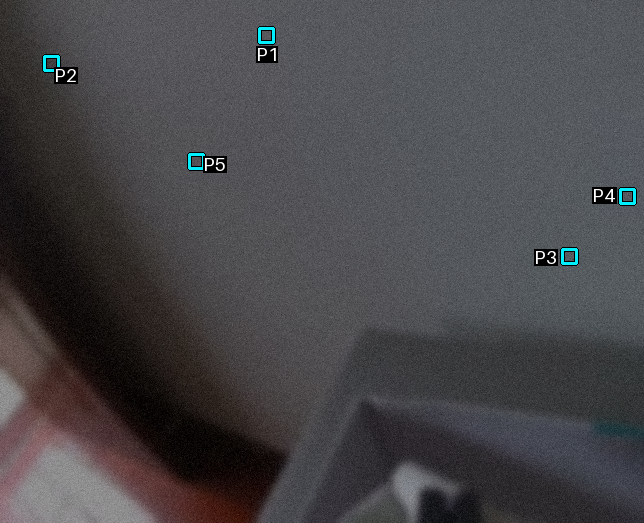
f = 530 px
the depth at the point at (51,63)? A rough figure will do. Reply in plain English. 61 cm.
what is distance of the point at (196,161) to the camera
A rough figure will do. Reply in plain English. It's 57 cm away.
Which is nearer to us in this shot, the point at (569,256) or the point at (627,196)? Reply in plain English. The point at (627,196) is in front.
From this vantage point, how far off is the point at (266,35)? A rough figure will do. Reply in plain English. 42 cm, roughly.
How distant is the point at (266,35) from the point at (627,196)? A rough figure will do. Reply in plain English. Roughly 31 cm.
